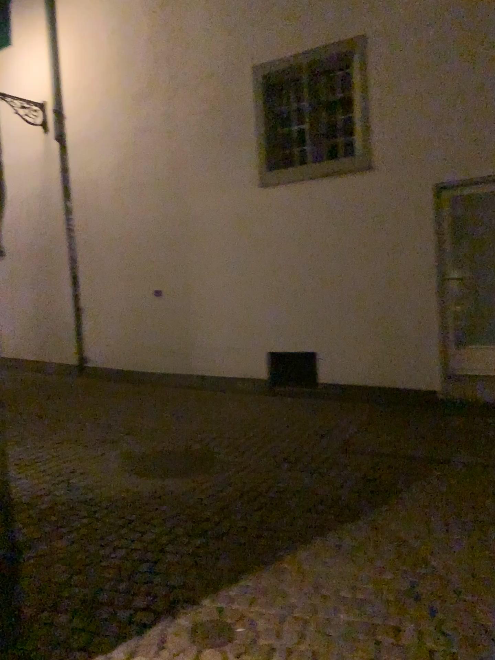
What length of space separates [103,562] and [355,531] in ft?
4.60

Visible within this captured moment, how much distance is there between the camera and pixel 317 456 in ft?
14.5

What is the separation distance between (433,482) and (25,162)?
10.5ft

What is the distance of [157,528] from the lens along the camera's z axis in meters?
3.22

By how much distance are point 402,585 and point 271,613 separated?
0.66 metres

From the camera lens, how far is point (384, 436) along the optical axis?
470 centimetres

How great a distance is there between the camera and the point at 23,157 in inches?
107

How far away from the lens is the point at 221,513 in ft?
11.3

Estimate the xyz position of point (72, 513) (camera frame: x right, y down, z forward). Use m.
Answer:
(-1.09, 1.19, 3.43)

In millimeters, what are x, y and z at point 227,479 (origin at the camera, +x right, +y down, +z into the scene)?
(-143, 1146, 4012)

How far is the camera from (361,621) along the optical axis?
233cm

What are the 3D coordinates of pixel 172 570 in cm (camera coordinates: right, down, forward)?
(-37, 125, 277)

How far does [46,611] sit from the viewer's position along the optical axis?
8.02 feet

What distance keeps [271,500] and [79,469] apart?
154cm

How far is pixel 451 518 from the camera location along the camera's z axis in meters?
3.26

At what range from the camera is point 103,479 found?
399cm
